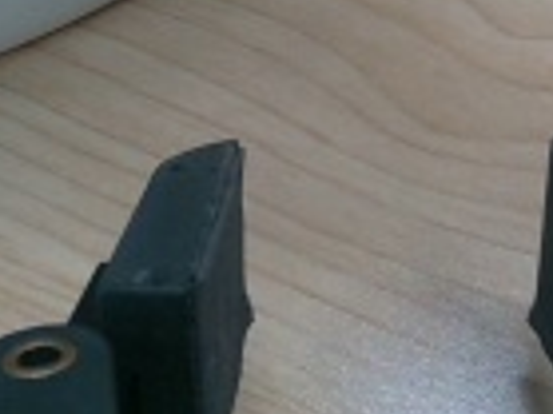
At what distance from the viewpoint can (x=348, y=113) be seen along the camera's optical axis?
0.145 m

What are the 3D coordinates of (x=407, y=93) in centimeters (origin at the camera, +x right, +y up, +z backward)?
(2.2, 1.9, -14.5)

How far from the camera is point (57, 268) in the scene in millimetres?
137

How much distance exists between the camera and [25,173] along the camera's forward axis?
14.9cm

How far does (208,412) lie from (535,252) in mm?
67

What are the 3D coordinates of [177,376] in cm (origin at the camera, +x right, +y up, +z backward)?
(-0.8, -1.4, -7.3)

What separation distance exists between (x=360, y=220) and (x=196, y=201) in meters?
0.051

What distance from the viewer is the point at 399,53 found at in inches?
5.91

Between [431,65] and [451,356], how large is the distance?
2.10 inches

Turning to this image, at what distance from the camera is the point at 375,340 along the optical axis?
122 mm

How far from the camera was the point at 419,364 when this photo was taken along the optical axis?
0.119 meters

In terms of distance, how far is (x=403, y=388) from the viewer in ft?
0.385

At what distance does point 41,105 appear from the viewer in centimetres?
15.7

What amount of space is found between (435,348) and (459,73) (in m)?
0.051

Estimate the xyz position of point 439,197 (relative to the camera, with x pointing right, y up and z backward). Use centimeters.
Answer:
(2.5, 0.2, -13.3)

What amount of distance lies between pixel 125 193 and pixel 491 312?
2.41 inches

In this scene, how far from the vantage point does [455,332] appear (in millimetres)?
120
